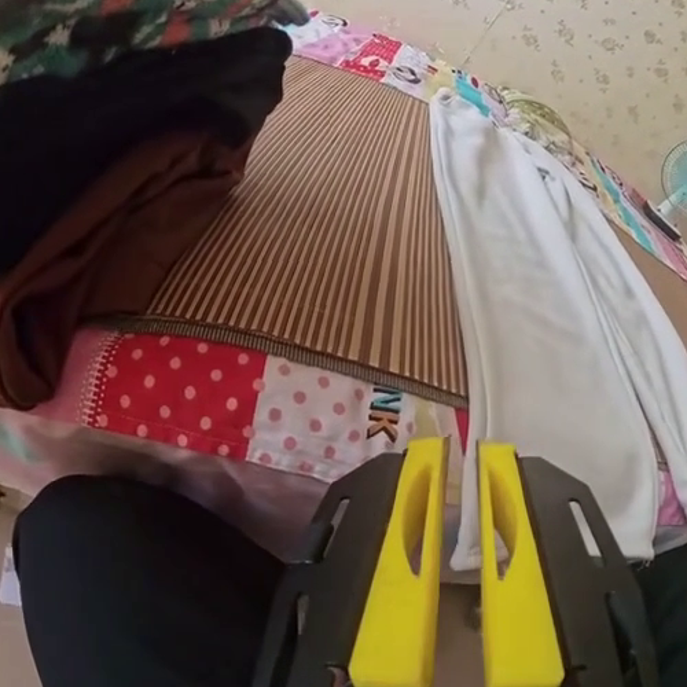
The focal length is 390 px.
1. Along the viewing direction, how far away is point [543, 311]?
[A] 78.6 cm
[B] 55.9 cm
B
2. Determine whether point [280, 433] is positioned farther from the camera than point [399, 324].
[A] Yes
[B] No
B
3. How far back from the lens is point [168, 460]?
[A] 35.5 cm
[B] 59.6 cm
A
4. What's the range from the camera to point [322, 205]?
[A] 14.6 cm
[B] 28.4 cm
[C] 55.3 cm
C
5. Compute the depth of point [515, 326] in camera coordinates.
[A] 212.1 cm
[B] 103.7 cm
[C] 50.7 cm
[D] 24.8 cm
C
